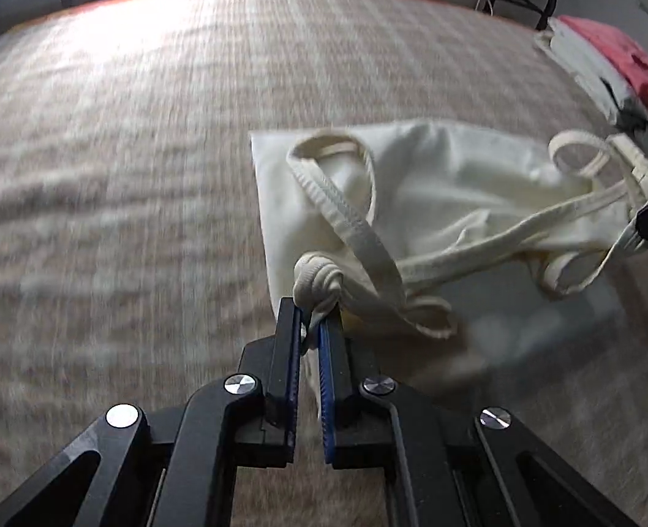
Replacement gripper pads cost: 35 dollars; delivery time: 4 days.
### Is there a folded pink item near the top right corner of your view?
Yes, there is.

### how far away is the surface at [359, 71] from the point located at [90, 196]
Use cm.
23.6 cm.

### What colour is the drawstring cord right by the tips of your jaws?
Off-white

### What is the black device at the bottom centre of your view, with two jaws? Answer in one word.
Gripper

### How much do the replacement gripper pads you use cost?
35 dollars

